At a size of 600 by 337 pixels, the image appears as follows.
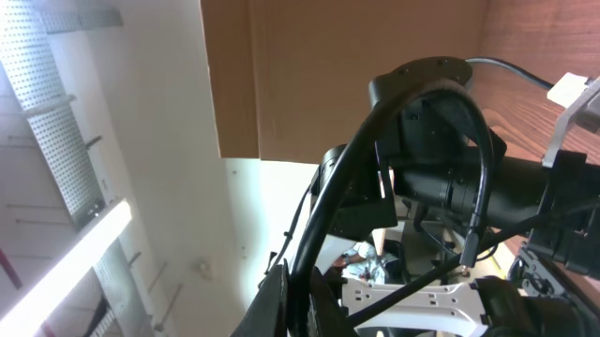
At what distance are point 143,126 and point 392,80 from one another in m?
2.661

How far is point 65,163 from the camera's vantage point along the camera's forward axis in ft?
6.779

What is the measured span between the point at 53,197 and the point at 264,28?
6.772ft

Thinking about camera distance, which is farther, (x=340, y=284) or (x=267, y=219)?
(x=267, y=219)

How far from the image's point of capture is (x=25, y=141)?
1.889 metres

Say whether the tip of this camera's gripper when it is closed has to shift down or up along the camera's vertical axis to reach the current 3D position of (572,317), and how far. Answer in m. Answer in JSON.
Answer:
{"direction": "down", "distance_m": 0.175}

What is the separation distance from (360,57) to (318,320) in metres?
0.841

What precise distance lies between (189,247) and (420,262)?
2012 mm

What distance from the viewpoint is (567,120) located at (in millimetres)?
202

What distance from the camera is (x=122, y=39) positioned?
7.495 feet

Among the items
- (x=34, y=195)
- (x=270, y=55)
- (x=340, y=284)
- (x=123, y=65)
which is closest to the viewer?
(x=340, y=284)

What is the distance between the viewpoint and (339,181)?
8.5 cm

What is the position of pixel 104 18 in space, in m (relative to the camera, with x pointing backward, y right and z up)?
(-2.167, -1.386, 1.078)

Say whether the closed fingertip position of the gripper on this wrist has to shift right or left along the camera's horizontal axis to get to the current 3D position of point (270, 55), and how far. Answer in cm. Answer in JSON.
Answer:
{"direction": "left", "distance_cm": 7.5}

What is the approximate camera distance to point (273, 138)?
949 mm

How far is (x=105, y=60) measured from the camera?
2322 millimetres

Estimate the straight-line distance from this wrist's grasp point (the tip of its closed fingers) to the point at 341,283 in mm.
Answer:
374

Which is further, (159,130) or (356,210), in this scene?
(159,130)

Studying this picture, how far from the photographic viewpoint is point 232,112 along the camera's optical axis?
0.943m

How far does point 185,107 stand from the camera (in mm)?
2382

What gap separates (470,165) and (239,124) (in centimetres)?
80.0

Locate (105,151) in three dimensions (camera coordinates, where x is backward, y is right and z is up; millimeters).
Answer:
(-2388, -1516, 131)

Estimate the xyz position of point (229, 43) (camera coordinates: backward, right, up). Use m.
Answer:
(-0.863, -0.193, 0.354)

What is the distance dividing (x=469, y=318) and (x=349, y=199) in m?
0.294

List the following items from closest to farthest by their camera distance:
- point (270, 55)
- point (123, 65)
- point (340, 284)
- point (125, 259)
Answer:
1. point (340, 284)
2. point (270, 55)
3. point (123, 65)
4. point (125, 259)

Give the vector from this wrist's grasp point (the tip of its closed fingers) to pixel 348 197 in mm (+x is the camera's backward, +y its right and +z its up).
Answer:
(-158, 43, 10)

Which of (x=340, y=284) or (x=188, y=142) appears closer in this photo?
(x=340, y=284)
